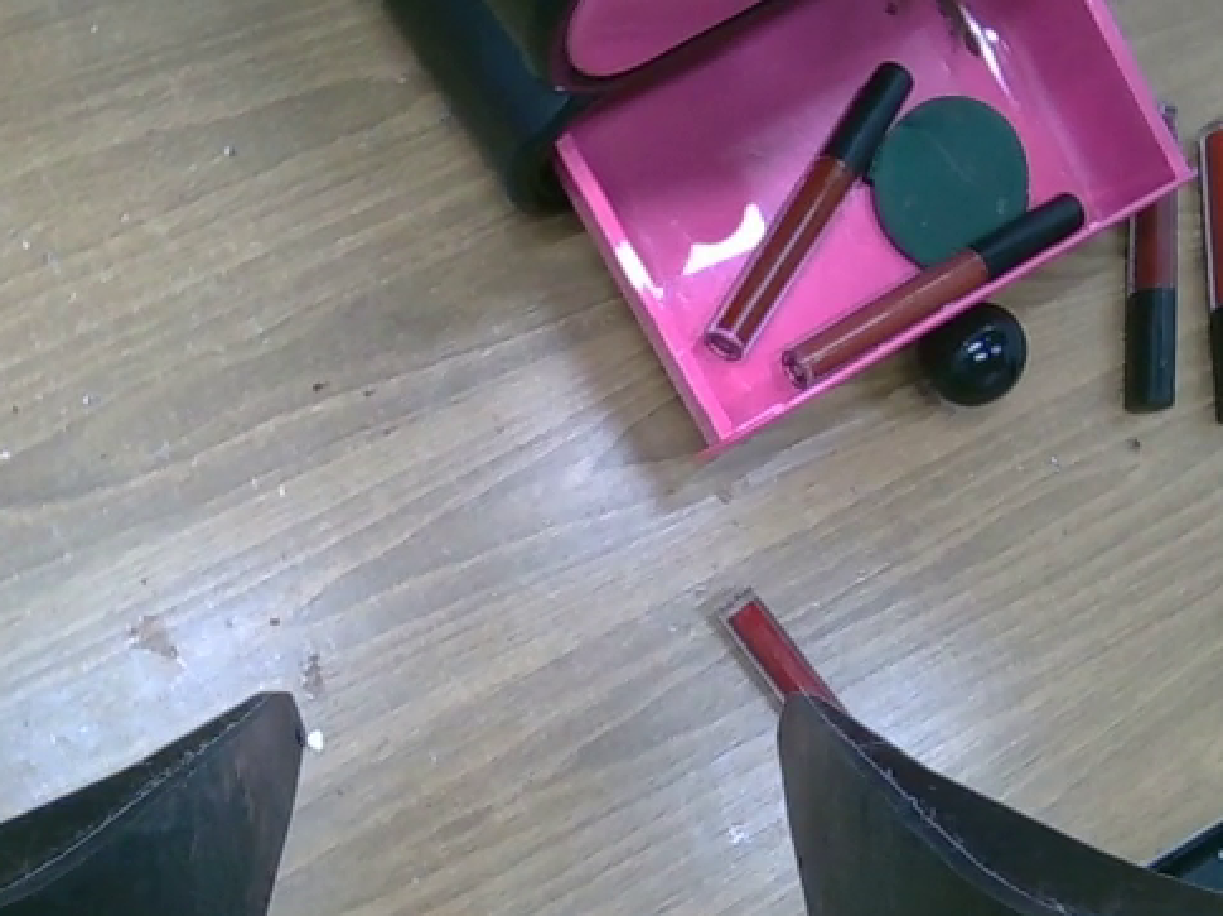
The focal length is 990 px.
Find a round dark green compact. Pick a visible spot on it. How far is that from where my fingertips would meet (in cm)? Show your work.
Where the fingertips would meet: at (536, 722), depth ~ 14.9 cm
Round dark green compact: at (951, 175), depth ~ 30.0 cm
Ahead = object depth - fingertip depth = 30.0 - 14.9 = 15.1 cm
Right of the fingertips ~ 12.1 cm
Down from the fingertips ~ -14.8 cm
Total distance = sqrt(ahead**2 + right**2 + down**2) = sqrt(15.1**2 + 12.1**2 + (-14.8)**2) = 24.4 cm
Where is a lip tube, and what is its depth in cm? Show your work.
Pixel: (838, 167)
Edges: (715, 353), (904, 69)
Span in the image = sqrt((904 - 715)**2 + (353 - 69)**2) = 341 px
Actual span ~ 10.4 cm
Depth = focal length * actual span / span in the image = 990 * 10.4 / 341 = 30.2 cm
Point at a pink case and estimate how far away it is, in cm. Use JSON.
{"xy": [682, 167], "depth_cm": 29.4}
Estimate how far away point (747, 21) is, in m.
0.298
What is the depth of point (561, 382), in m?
0.294
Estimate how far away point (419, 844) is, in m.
0.273
